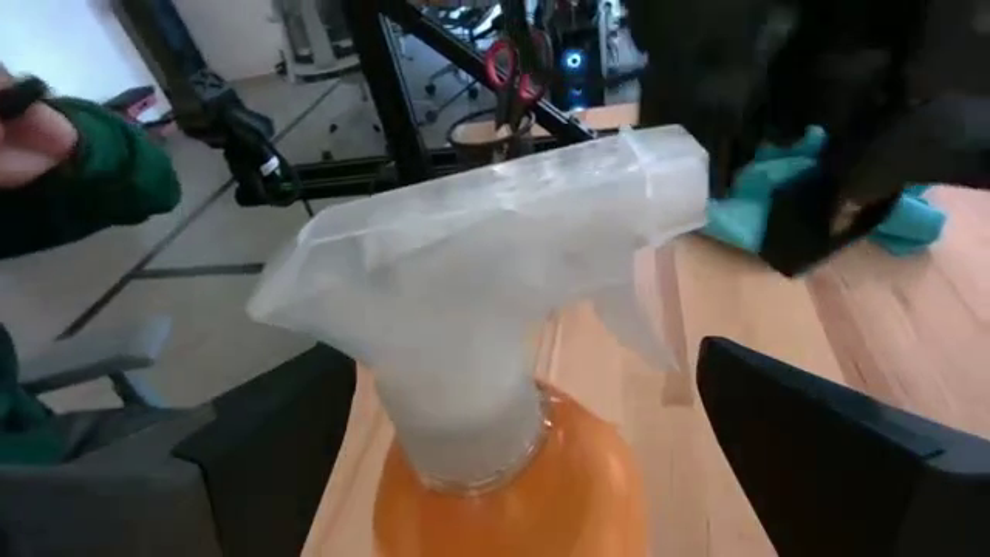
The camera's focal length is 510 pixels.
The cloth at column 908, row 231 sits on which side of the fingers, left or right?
Right, no doubt.

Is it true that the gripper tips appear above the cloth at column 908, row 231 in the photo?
No.

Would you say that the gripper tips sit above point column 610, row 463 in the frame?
Yes.

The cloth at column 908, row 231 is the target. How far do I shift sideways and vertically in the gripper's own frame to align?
Move the gripper 30.1 centimeters to the right and 4.2 centimeters down.

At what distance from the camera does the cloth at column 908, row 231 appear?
Approximately 37.6 centimeters.

